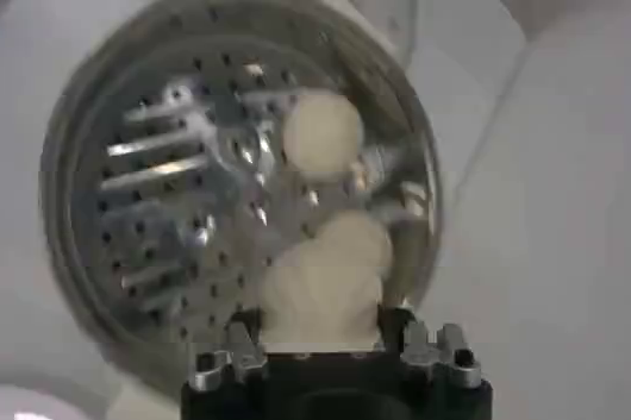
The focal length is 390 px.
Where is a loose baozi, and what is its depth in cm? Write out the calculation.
Position in the image: (323, 130)
Edges: (323, 91), (323, 180)
Span in pixels = 180 - 91 = 89 px
Real span ≈ 7.5 cm
Distance from the camera = focal length * real span / span in pixels = 390 * 7.5 / 89 = 32.9 cm
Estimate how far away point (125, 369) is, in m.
0.246
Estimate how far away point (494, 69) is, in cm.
67.1
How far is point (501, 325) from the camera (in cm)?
44.5
